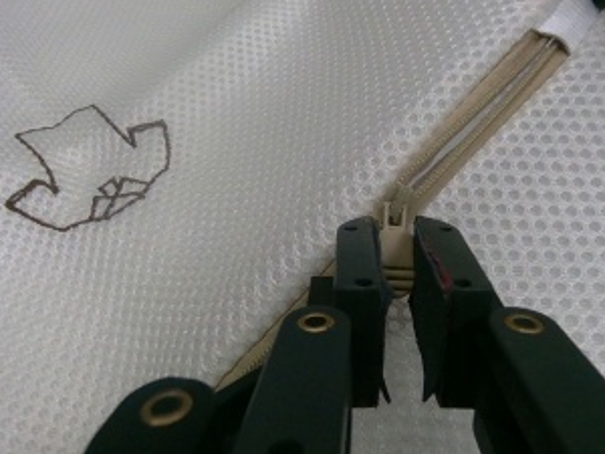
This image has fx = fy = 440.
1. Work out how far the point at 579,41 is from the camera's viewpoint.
about 13.8 centimetres
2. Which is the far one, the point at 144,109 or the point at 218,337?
the point at 144,109
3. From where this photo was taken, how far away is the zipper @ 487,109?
about 12.1 centimetres
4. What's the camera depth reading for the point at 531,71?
about 13.6 centimetres
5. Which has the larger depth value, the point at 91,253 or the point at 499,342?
the point at 91,253
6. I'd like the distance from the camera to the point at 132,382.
about 11.2 centimetres
